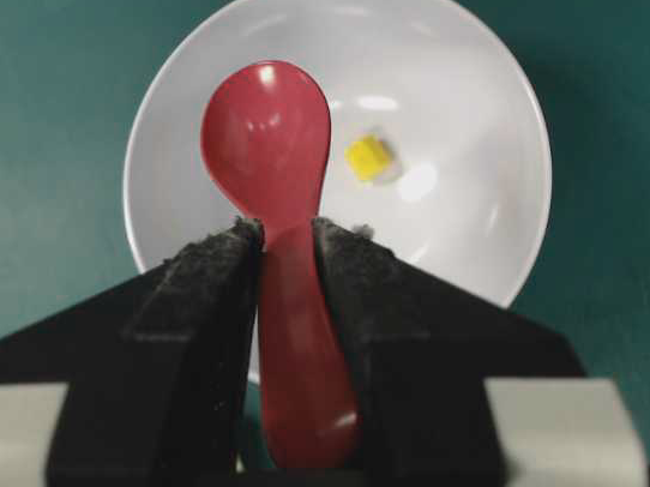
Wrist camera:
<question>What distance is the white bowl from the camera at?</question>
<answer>About 30.7 centimetres.</answer>
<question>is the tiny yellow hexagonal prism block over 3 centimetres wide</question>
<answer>No.</answer>
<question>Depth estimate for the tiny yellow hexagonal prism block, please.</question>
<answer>About 31.7 centimetres.</answer>
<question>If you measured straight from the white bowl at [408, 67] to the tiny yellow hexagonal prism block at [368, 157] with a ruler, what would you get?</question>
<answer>I get 3.9 centimetres.</answer>
